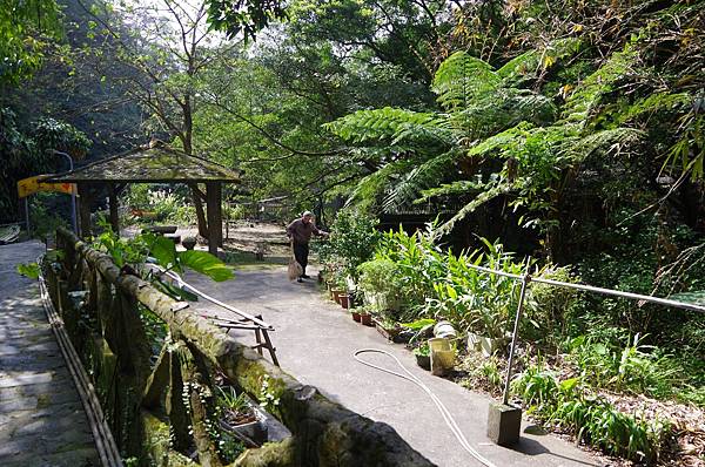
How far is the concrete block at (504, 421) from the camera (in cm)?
384.0
